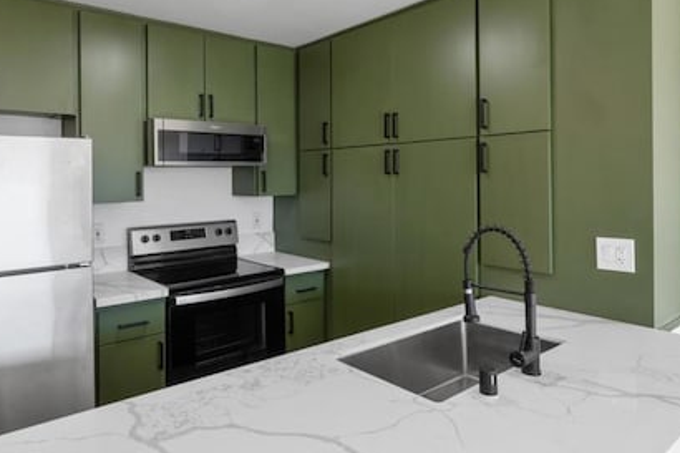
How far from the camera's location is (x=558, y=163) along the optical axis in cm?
210

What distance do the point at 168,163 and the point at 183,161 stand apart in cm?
9

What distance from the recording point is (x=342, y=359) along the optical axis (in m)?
1.54

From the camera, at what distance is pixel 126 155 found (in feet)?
8.58

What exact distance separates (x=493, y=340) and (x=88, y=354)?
1596 millimetres

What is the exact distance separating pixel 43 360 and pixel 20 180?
2.35 feet

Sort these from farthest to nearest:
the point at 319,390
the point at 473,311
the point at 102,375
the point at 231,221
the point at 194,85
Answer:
the point at 231,221, the point at 194,85, the point at 102,375, the point at 473,311, the point at 319,390

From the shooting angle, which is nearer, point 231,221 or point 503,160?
point 503,160

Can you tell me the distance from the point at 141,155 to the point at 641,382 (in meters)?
2.37

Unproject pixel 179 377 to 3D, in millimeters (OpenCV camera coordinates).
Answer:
(-799, 747, 2499)

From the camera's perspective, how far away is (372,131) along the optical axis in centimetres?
287

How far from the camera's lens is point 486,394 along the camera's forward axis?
1262mm

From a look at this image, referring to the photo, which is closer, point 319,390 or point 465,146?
point 319,390

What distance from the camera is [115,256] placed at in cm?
287

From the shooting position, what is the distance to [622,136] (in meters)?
1.92

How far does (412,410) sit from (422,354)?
0.63m

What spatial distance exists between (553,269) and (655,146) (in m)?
0.57

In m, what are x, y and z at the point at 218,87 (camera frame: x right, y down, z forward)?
(-0.73, -0.83, 2.96)

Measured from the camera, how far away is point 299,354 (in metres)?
1.53

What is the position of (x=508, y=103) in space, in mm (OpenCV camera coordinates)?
(707, -525, 2235)

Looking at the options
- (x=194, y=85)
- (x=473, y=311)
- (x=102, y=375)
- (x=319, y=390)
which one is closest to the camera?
(x=319, y=390)

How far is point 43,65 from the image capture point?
232 cm

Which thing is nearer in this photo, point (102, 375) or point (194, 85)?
point (102, 375)
